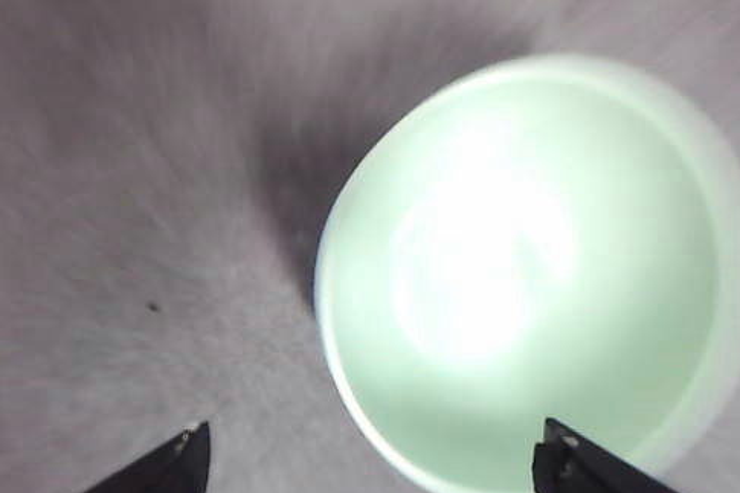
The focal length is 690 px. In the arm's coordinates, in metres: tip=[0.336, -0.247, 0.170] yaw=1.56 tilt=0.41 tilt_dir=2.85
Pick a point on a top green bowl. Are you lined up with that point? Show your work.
Top green bowl: pixel (533, 281)
Going straight down, the gripper lands at: (330, 383)
Offset right in the picture ≈ 0.086 m
Offset up in the picture ≈ 0.043 m
Picture right, in the arm's axes = (cos(yaw), sin(yaw)) = (cos(1.56), sin(1.56)) = (0.011, 1.000)
Picture up, in the arm's axes = (-sin(yaw), cos(yaw)) = (-1.000, 0.011)
Move = offset right × picture right + offset up × picture up = 0.086 × (0.011, 1.000) + 0.043 × (-1.000, 0.011) = (-0.042, 0.086) m
Goal = tip + move = (0.336, -0.247) + (-0.042, 0.086) = (0.294, -0.161) m
Distance to move = √((-0.042)² + 0.086²) = 0.096 m
Lined up (within 0.02 m)? 0.096 ≥ 0.02, so no
